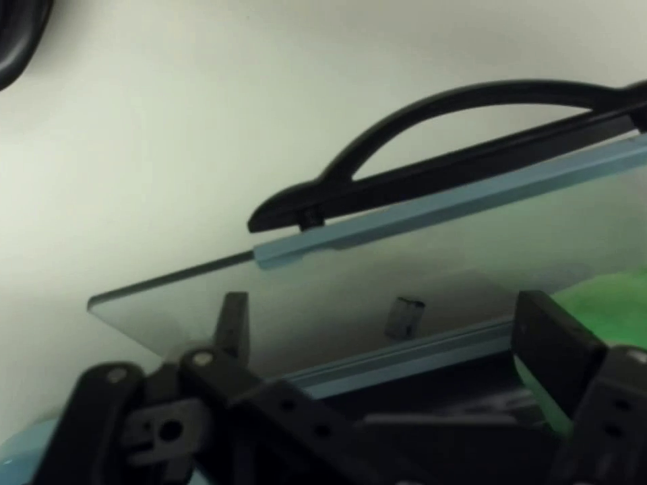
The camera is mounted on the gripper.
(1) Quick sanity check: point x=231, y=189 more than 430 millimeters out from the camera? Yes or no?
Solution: no
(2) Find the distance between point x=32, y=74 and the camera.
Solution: 236 millimeters
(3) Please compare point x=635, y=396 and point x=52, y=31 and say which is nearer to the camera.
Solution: point x=635, y=396
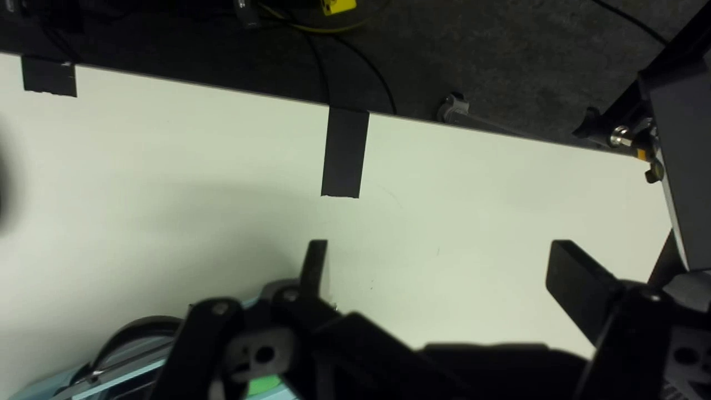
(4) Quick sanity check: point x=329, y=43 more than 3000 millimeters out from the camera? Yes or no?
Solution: no
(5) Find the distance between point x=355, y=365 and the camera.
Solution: 82 millimeters
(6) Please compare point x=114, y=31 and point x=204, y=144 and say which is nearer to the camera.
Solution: point x=204, y=144
